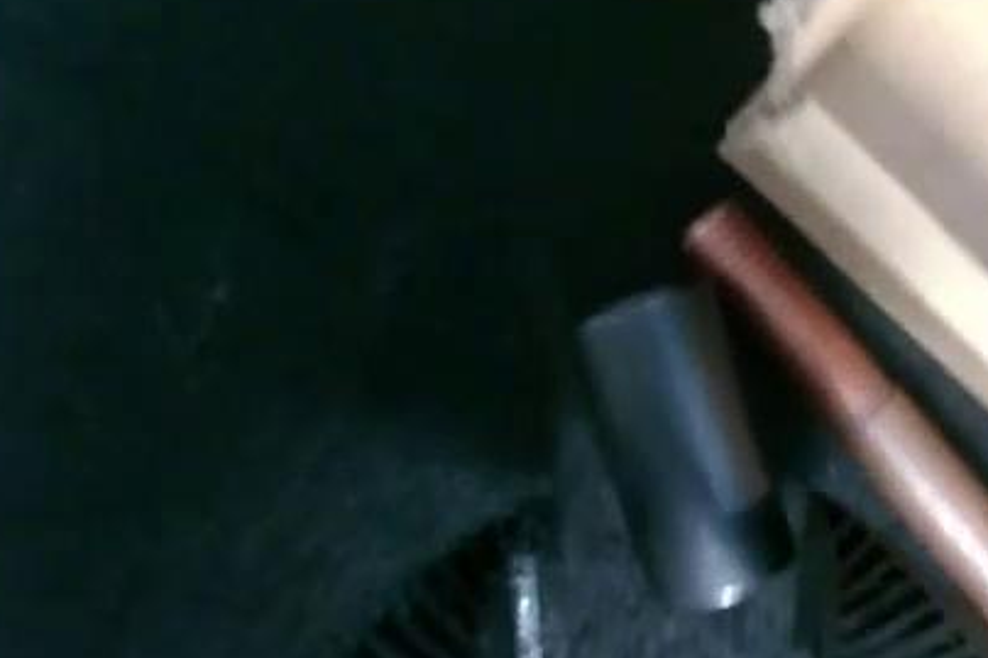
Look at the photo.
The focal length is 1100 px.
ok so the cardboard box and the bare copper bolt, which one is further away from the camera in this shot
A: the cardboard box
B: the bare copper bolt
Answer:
B: the bare copper bolt
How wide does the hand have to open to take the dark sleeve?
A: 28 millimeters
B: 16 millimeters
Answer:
B: 16 millimeters
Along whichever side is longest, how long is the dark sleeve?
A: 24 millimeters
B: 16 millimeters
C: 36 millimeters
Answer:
C: 36 millimeters
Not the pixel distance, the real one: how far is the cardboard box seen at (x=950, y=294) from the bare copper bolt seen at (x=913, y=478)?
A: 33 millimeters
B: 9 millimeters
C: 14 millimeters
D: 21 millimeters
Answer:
A: 33 millimeters
